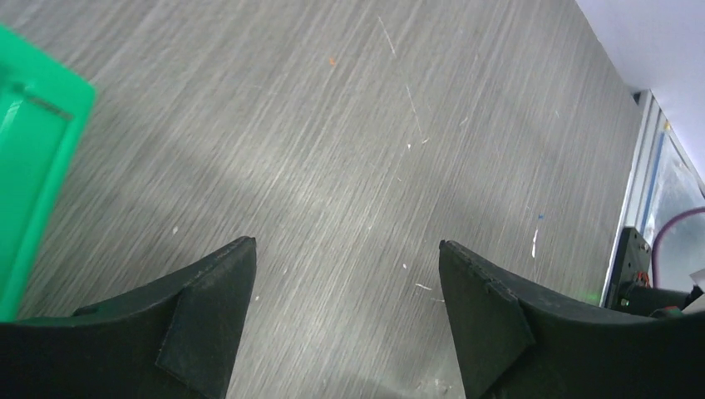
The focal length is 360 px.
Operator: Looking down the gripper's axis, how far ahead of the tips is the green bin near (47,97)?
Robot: 0.9 in
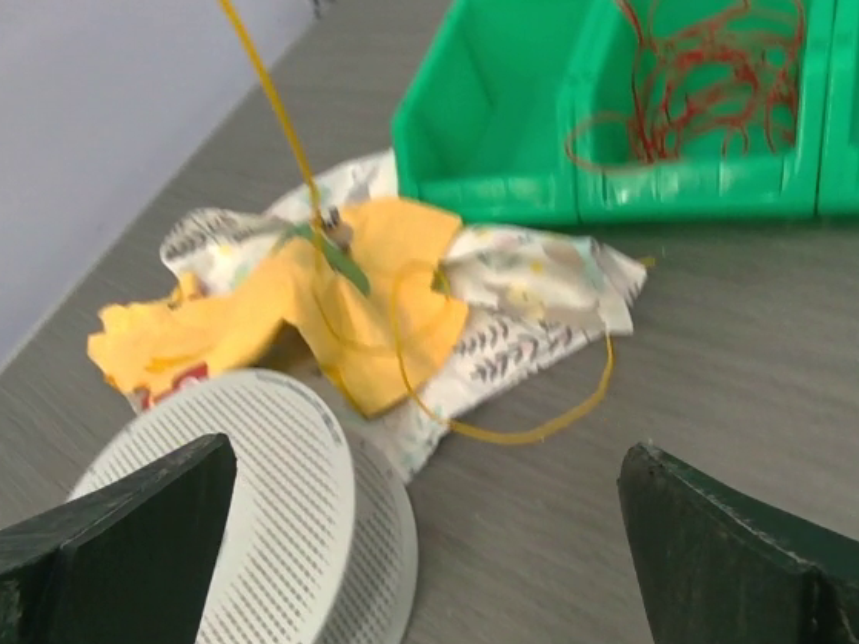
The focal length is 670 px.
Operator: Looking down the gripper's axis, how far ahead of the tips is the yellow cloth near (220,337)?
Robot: 8.1 in
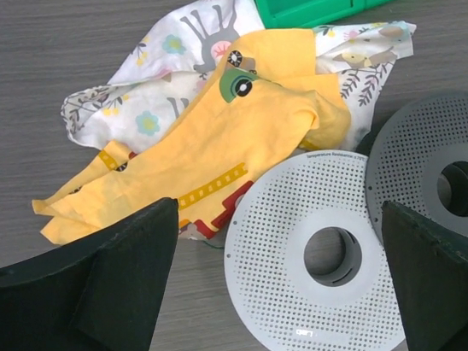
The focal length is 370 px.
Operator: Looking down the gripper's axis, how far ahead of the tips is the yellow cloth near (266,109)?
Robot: 6.9 in
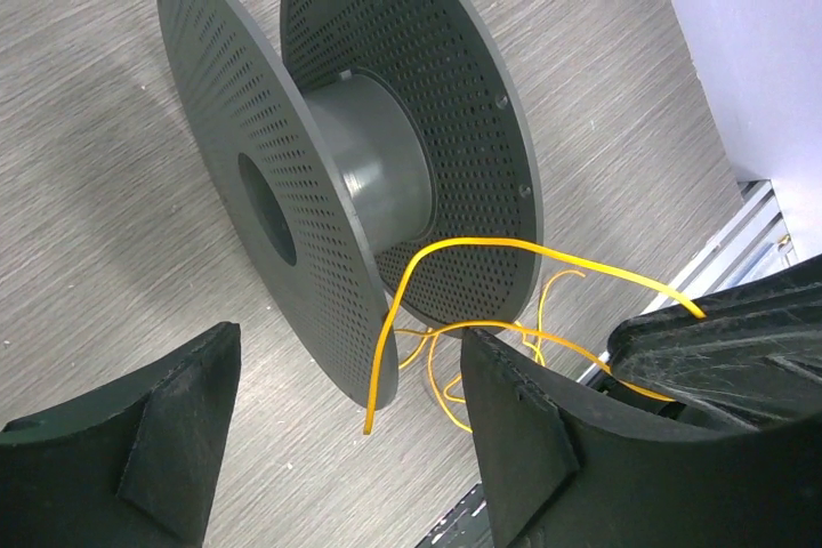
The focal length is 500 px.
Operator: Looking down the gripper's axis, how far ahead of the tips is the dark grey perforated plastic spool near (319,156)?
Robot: 0.9 in
